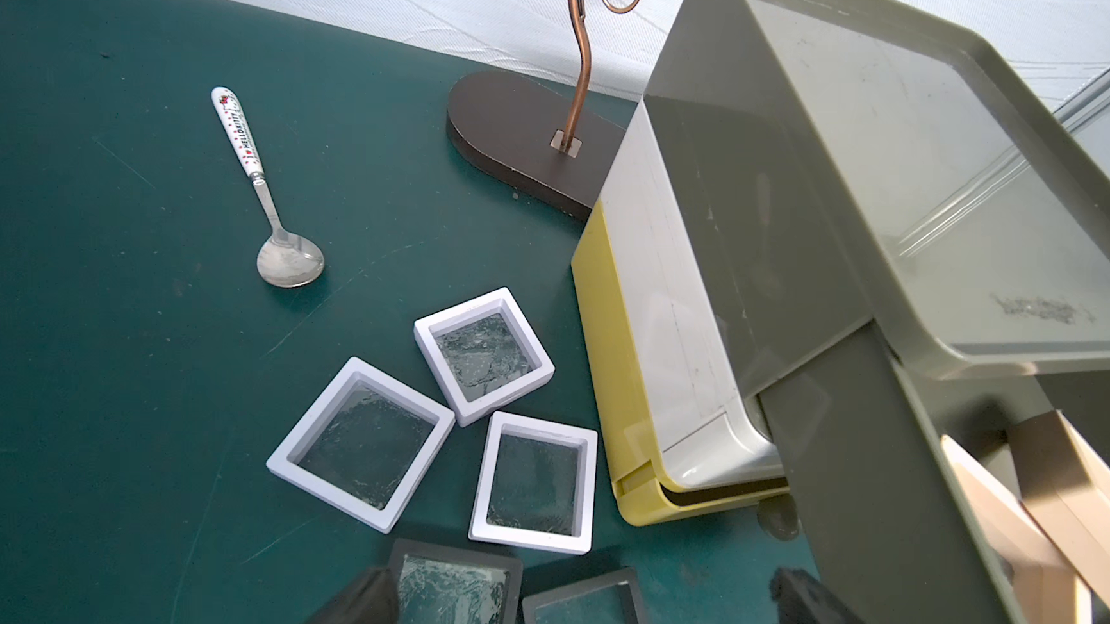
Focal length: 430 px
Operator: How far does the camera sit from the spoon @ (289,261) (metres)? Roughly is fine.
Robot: That's 0.27 m.
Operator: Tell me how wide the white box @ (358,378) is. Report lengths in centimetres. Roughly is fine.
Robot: 7 cm
